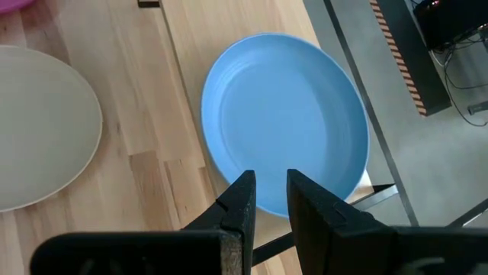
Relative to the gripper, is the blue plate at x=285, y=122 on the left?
No
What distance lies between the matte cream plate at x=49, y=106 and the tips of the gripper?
About 14.2 inches
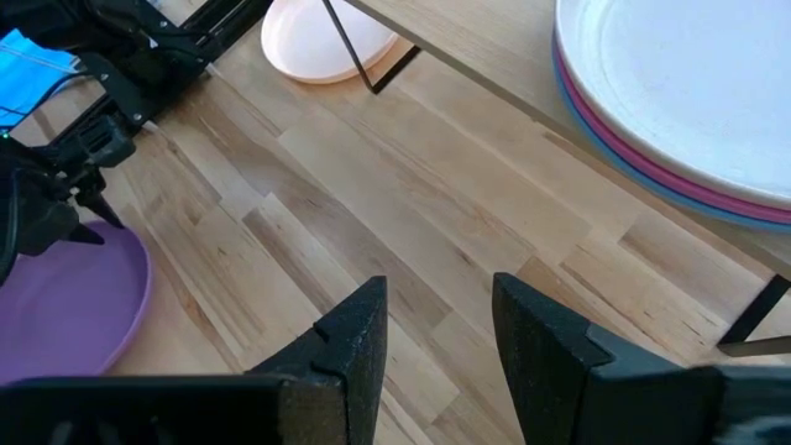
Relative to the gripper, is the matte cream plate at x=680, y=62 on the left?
No
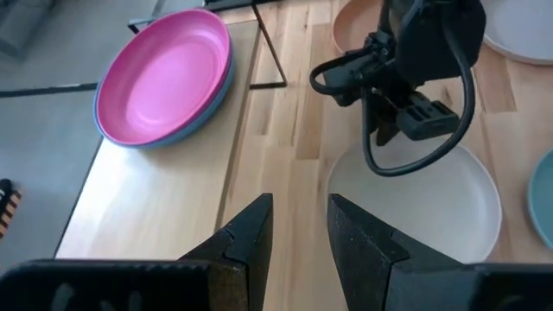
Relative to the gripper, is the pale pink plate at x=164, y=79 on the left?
Yes
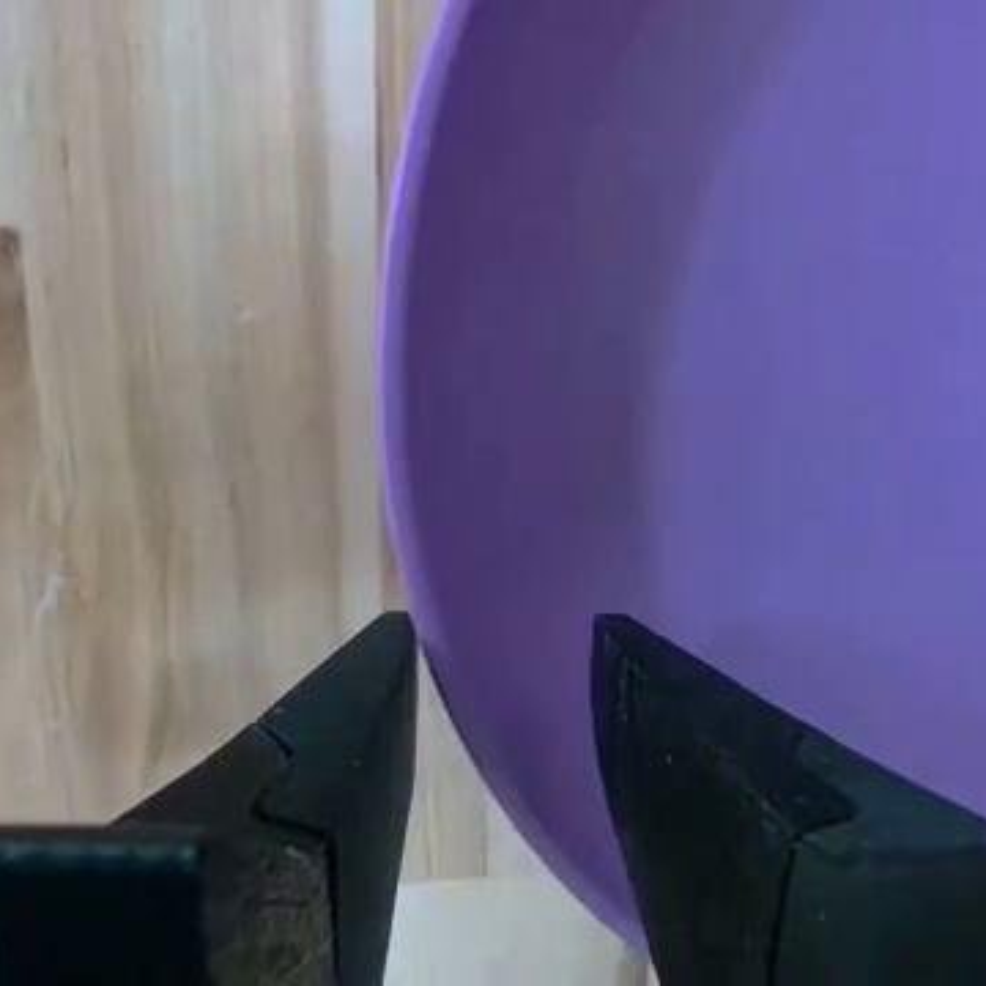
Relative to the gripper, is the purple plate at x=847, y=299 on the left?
No
